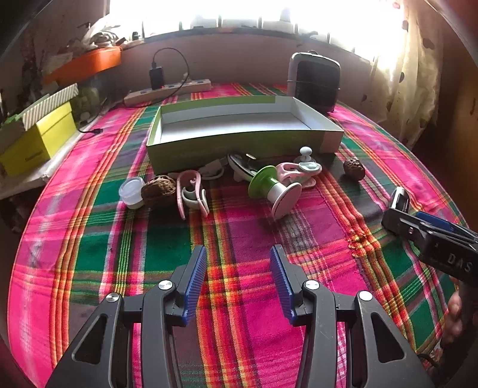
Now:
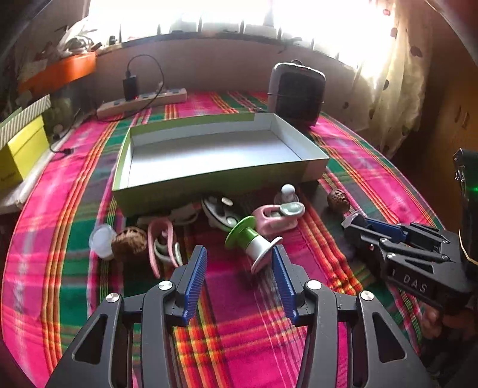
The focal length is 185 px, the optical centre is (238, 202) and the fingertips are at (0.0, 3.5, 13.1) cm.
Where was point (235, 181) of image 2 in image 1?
[259, 144]
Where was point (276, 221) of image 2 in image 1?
[295, 174]
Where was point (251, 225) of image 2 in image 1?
[272, 175]
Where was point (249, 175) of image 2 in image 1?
[271, 139]
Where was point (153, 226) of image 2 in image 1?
[182, 176]
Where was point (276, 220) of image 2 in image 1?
[295, 173]
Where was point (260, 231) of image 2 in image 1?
[281, 183]
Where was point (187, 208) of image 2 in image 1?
[214, 163]
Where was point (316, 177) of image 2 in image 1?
[333, 150]
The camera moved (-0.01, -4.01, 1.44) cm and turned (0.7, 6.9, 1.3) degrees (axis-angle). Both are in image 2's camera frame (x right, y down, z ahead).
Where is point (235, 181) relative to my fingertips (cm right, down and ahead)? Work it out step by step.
In image 1: (259, 144)
Lens distortion: too large to triangulate
Depth by eye ≈ 18.0 cm
Right of the camera = (x − centre x) × depth / focal length = (235 − 238) × 18.0 / 185 = -0.3 cm
Down from the camera = (y − centre y) × depth / focal length = (181 − 202) × 18.0 / 185 = -2.0 cm
Offset = (right, down, depth) − fingertips = (-0.3, -2.0, 18.0) − (0.0, 3.5, 13.1) = (-0.3, -5.5, 4.9) cm
Between the fingers? no
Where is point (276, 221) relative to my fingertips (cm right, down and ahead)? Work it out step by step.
In image 1: (295, 174)
Lens distortion: small
With the camera's turn undone = (295, 174) rotated by (-0.7, -6.9, -1.3) degrees = (271, 176)
Parallax in y = 176 − 221 = -45 px
Pixels from centre = 176 − 202 = -26 px
Depth = (focal length × move down − pixels from centre × move ahead) / parallax = (185 × (-4.01) − (-26) × 1.44) / (-45) = (-741.85 − (-37.44)) / (-45) = -704.41 / (-45) = 15.7 cm
Right of the camera = (x − centre x) × depth / focal length = (276 − 238) × 15.7 / 185 = 3.2 cm
Down from the camera = (y − centre y) × depth / focal length = (221 − 202) × 15.7 / 185 = 1.6 cm
Offset = (right, down, depth) − fingertips = (3.2, 1.6, 15.7) − (0.0, 3.5, 13.1) = (3.2, -1.9, 2.6) cm
Between the fingers? no
